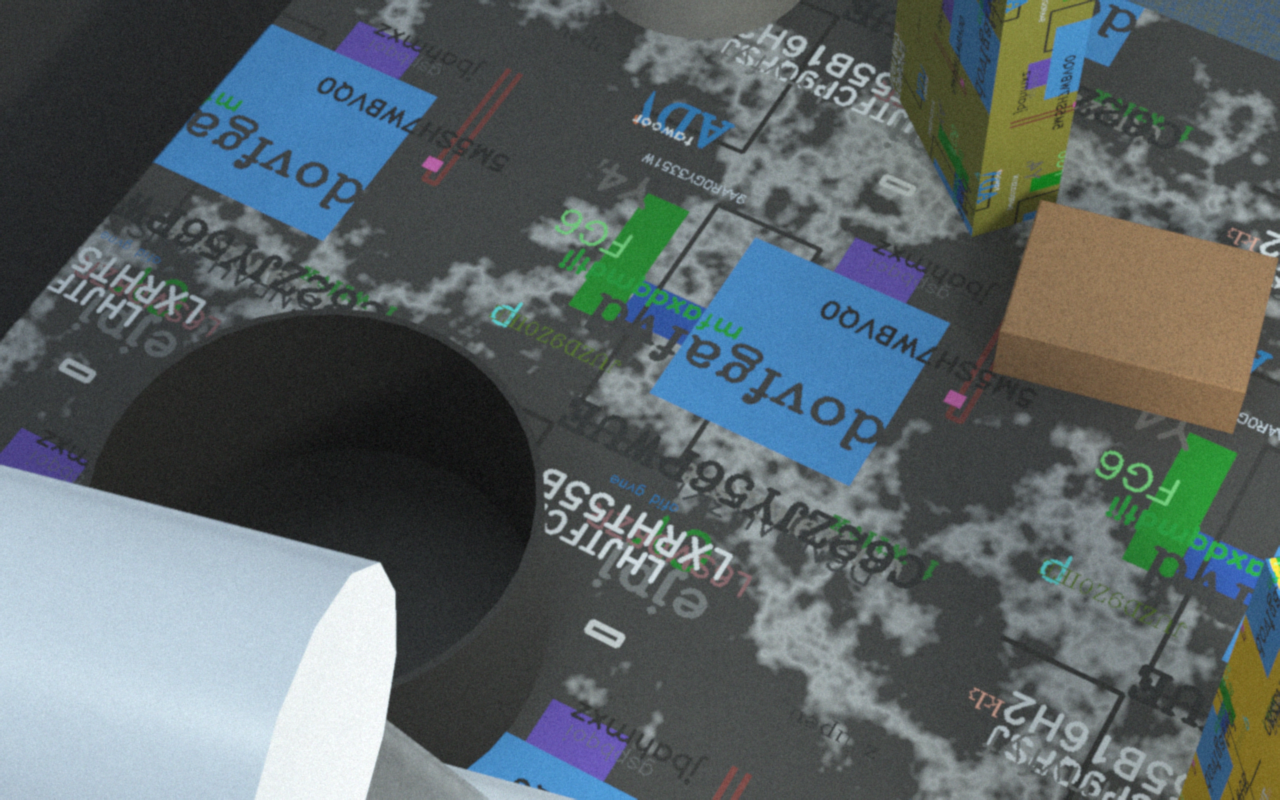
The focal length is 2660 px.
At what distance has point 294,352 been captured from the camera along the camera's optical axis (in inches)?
40.55

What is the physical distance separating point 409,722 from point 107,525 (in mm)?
530

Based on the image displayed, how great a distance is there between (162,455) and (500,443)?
131 millimetres

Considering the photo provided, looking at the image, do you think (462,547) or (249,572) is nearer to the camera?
(249,572)

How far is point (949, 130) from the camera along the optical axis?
3.722ft

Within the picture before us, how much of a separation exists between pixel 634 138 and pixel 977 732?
32.2 cm

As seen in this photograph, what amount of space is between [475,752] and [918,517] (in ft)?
0.673

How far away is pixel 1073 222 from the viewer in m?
1.113

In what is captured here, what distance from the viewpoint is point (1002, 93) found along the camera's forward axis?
107.0 centimetres

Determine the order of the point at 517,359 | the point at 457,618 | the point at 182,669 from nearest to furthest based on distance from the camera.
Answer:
the point at 182,669 < the point at 457,618 < the point at 517,359

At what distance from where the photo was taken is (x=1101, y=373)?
1.085 meters

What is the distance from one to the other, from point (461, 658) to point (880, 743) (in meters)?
0.177

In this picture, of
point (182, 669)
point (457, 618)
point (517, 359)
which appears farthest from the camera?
point (517, 359)

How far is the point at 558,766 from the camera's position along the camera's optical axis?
3.315ft

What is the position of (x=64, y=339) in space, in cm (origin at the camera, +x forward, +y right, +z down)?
(112.4, -24.4, -2.6)

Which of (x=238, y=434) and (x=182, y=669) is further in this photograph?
(x=238, y=434)

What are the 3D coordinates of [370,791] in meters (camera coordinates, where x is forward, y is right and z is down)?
(0.526, -0.053, 0.077)

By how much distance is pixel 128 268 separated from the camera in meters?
1.144

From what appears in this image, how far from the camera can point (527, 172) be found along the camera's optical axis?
117.1cm

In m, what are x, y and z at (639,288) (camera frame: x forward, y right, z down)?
(1.135, 0.000, -0.048)

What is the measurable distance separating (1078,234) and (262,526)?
1.175 feet

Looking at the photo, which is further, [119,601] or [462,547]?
[462,547]

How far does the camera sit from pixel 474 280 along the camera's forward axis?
1.138 m
